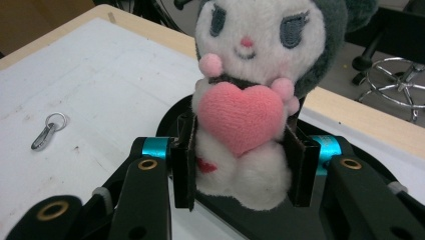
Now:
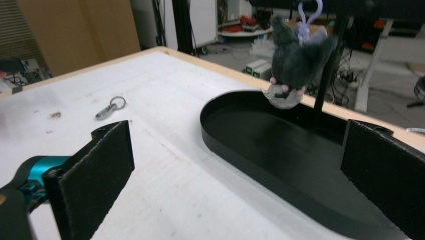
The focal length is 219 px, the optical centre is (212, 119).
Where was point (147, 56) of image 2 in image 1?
[85, 28]
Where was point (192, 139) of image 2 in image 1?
hidden
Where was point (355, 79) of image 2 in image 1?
out of view
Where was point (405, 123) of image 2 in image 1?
[383, 48]
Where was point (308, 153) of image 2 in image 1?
hidden
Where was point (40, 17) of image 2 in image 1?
out of view
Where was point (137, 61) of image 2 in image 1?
[73, 39]
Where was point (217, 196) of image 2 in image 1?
out of view
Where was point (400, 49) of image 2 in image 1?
out of view
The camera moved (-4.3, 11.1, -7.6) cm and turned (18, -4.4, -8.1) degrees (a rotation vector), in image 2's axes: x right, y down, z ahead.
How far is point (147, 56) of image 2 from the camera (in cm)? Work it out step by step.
In image 1: (85, 28)
Lens distortion: small
With the camera's turn undone = (85, 28) rotated by (-18, 4.4, 8.1) degrees = (123, 90)
Parallax in y = 90 - 56 = 34 px
Pixels from centre = 90 - 119 = -29 px
Depth = (focal length * move down - pixels from centre * move ahead) / parallax = (219 * 11.1 - (-29) * (-7.6)) / 34 = (2430.9 - 220.4) / 34 = 2210.5 / 34 = 65.0 cm
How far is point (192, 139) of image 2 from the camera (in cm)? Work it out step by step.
In image 1: hidden, so can't triangulate
Estimated depth: about 33.5 cm
